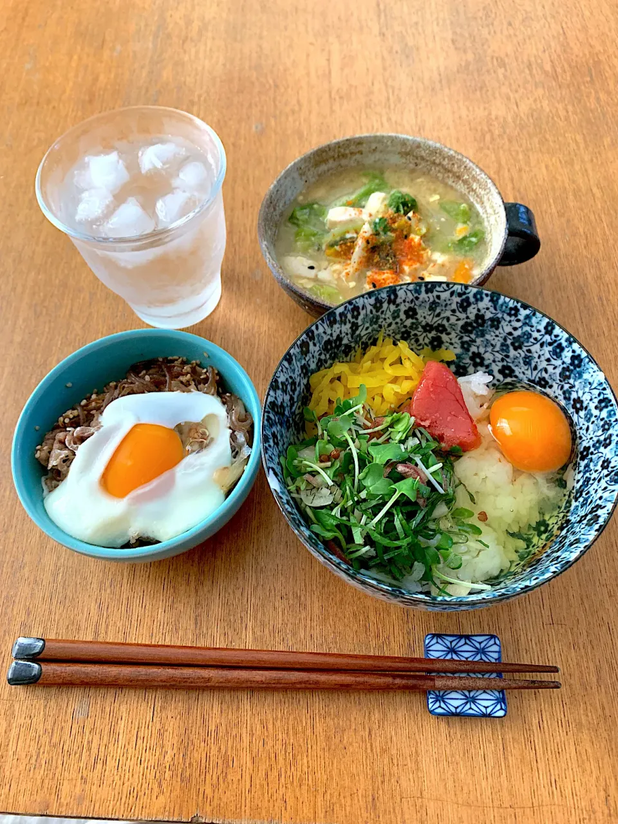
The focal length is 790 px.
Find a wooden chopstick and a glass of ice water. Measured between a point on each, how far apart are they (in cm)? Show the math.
Wooden chopstick: at (255, 680), depth ≈ 31.6 cm
Glass of ice water: at (143, 208), depth ≈ 37.6 cm
Difference in the image plane ≈ 21.3 cm
Depth difference = 37.6 − 31.6 = 6.0 cm
Distance = √(difference in the image plane² + depth difference²) = √(21.3² + 6.0²) = 22.1 cm
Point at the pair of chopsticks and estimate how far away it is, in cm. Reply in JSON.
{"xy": [247, 667], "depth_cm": 32.0}
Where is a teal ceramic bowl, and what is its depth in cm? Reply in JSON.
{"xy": [100, 373], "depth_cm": 37.3}
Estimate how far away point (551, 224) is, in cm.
43.6
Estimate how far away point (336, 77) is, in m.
0.496
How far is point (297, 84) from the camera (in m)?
0.495
